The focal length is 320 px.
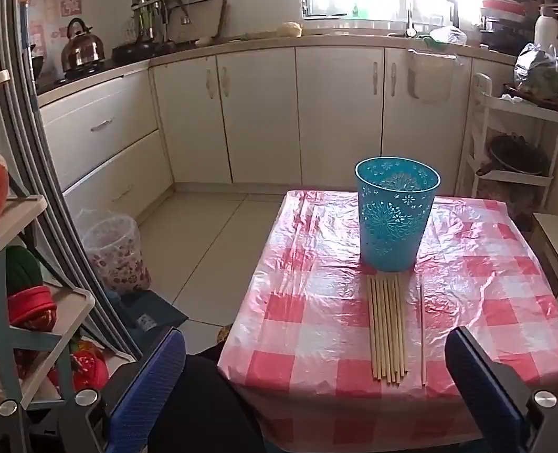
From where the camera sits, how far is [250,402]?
0.37 metres

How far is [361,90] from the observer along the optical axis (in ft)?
4.10

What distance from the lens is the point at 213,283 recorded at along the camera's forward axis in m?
1.19

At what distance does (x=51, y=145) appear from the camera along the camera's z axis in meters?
0.94

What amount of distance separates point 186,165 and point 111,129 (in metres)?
0.52

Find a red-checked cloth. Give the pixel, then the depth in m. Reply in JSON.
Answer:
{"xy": [499, 297], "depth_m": 0.423}

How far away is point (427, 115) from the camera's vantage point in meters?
1.22

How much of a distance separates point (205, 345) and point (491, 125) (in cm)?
138.2

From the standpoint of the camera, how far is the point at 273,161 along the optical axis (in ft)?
5.12

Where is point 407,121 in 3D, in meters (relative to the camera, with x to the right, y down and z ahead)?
(0.543, -0.459, 1.261)

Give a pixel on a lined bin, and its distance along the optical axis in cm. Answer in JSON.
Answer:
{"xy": [116, 252], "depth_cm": 100.7}

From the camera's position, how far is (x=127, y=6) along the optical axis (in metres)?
1.58

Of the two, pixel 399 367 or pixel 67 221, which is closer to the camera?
pixel 399 367

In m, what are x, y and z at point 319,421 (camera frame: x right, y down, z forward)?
(0.048, 0.254, 0.364)

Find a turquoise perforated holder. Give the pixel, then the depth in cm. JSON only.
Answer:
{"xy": [396, 214], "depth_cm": 44.6}

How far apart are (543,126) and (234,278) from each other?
4.756ft

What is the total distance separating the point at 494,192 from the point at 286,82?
99.8 cm

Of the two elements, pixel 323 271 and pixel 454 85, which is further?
pixel 454 85

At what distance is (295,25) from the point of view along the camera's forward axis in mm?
1311

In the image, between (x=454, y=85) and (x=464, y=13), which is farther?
(x=464, y=13)
